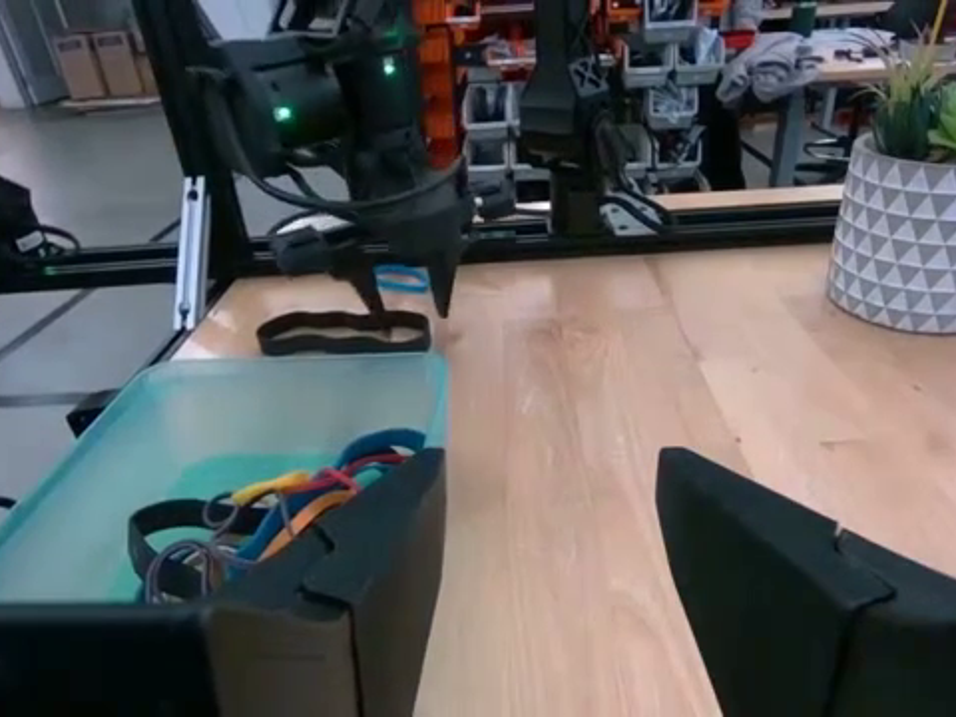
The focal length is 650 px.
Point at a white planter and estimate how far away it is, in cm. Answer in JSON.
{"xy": [937, 232], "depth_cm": 44.1}
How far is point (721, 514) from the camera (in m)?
0.08
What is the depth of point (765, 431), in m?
0.40
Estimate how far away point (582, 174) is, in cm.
62.0
